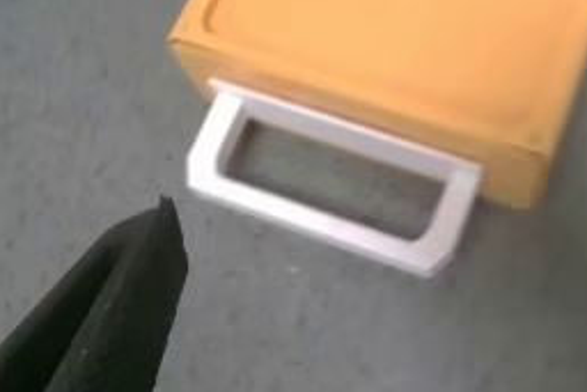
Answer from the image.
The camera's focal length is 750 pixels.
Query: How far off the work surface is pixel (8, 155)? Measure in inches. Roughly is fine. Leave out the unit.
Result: 0
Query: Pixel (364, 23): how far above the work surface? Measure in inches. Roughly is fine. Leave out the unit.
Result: 3
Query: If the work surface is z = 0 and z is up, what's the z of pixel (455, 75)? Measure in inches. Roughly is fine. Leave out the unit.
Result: 3
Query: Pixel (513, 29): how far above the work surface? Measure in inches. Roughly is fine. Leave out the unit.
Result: 3
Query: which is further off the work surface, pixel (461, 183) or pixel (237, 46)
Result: pixel (237, 46)
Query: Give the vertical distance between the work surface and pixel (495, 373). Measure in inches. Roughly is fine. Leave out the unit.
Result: 0
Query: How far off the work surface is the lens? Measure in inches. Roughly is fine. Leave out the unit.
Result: 15
